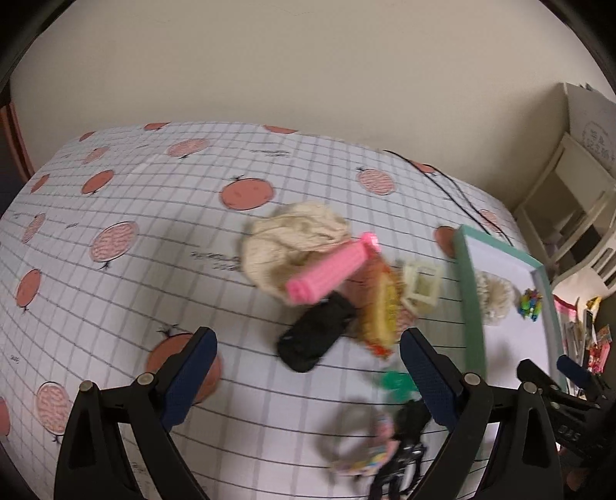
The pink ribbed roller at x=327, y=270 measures 25 mm across.
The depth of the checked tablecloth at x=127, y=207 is 245 mm.
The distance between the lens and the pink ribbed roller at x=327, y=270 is 176 mm.
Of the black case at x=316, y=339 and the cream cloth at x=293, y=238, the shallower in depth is the black case.
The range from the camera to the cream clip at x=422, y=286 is 213 mm.
